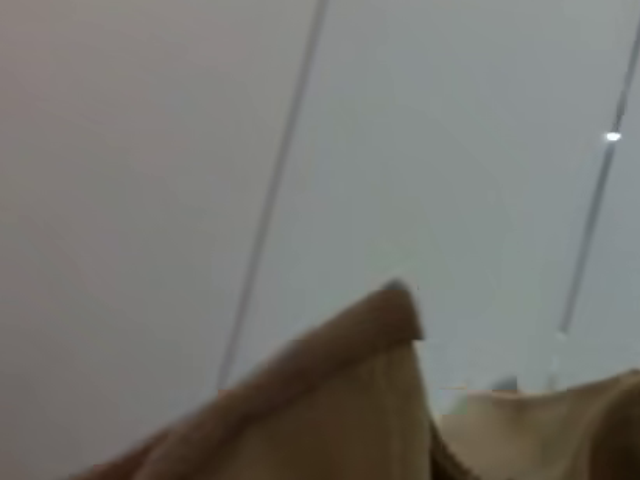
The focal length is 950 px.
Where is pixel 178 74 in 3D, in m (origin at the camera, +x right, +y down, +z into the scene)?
(-0.069, -0.080, 0.462)

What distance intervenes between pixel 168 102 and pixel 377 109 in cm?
16.1

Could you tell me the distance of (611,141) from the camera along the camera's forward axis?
0.860 metres

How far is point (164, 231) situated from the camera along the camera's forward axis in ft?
1.567

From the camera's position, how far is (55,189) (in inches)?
16.79

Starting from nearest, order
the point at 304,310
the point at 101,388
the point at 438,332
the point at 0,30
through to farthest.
the point at 0,30, the point at 101,388, the point at 304,310, the point at 438,332

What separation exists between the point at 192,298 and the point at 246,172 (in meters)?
0.074

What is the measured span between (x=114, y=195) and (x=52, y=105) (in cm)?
5.4

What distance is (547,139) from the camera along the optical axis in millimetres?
761

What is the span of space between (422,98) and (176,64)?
0.206 metres

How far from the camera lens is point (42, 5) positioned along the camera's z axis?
0.402 meters

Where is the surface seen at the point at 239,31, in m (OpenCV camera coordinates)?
(-0.041, -0.105, 0.483)

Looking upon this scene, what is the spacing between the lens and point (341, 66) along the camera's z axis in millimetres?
547

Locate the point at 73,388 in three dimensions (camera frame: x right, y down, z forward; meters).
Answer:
(-0.119, 0.072, 0.457)

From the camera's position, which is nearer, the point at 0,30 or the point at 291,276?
the point at 0,30

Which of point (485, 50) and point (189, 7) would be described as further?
point (485, 50)

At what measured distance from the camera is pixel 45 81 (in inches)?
16.22

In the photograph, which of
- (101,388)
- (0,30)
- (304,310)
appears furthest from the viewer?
(304,310)

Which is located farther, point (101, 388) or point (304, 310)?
point (304, 310)

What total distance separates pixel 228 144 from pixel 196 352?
0.115 metres

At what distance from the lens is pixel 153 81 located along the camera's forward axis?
0.453 metres

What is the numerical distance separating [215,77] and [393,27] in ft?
0.473

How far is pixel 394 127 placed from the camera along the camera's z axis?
597mm
